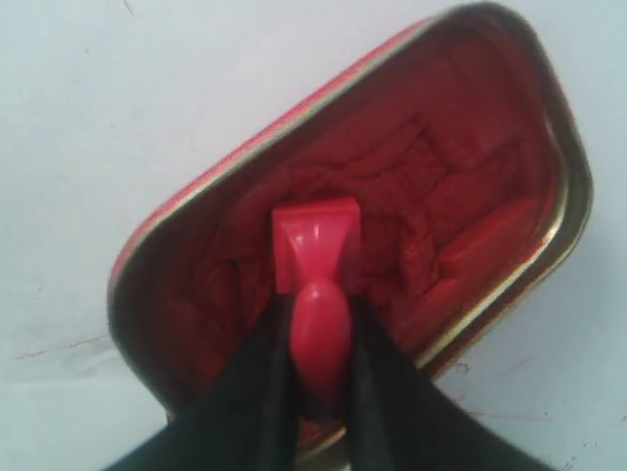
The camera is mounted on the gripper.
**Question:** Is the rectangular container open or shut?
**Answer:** Open

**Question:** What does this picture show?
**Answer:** A close-up view from above of dark gripper fingers and a bright red object over an open rectangular tin with a crumpled red lining, on a pale, lightly marked surface.

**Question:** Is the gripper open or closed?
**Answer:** The gripper appears to be closed around a bright red object.

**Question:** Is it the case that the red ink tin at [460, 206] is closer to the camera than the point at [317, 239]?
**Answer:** no

